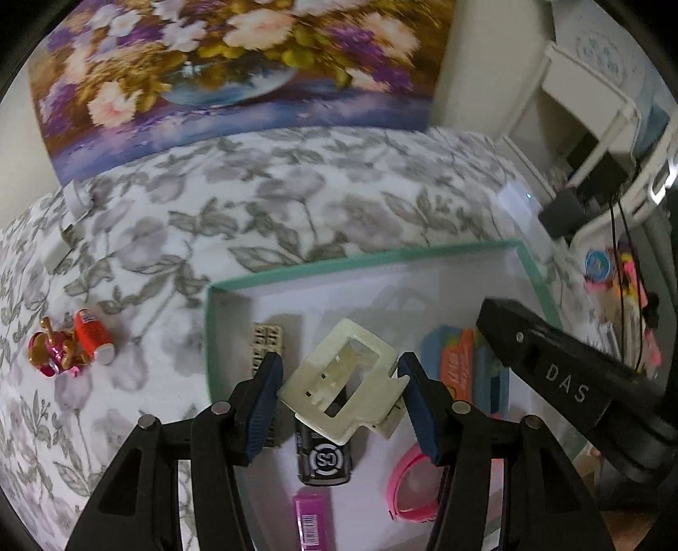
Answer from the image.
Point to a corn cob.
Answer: Corn cob not found
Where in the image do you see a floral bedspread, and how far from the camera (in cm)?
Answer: x=297, y=187, 24.0 cm
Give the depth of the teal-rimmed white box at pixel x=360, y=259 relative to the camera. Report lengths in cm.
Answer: 18.1
